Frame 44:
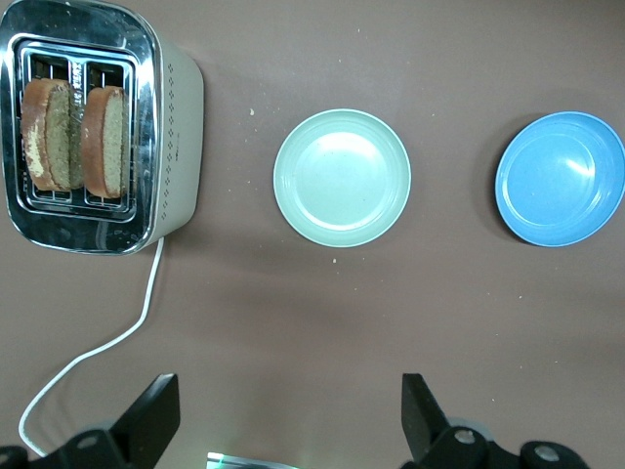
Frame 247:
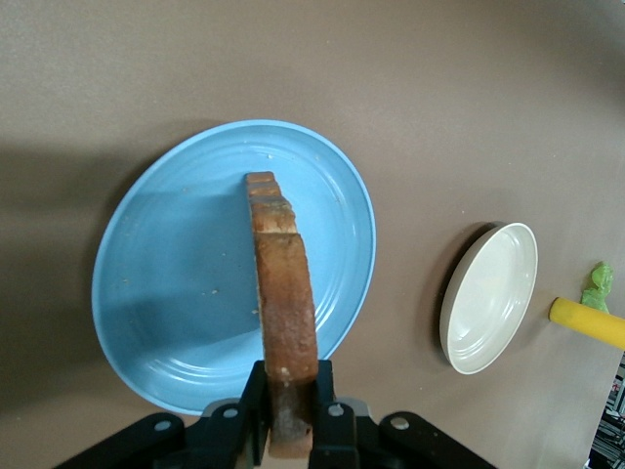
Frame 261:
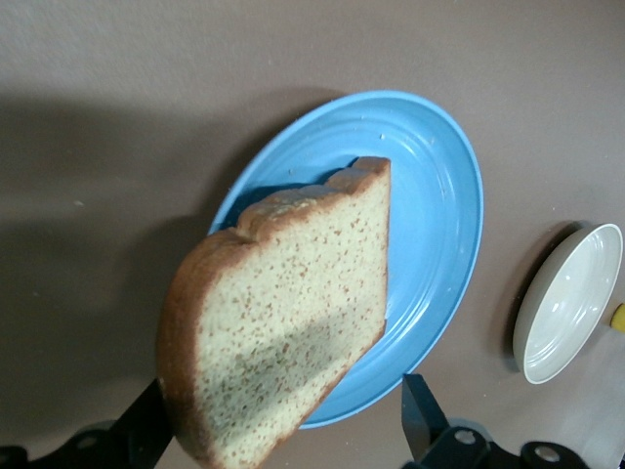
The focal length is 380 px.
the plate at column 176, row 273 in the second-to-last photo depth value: 22.8 cm.
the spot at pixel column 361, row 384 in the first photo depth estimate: 64.5 cm.
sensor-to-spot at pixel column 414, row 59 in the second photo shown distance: 31.4 cm.
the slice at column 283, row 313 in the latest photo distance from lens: 14.8 cm.
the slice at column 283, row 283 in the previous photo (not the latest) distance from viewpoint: 13.1 cm.
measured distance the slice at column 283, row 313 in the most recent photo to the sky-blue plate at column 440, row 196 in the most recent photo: 14.9 cm.
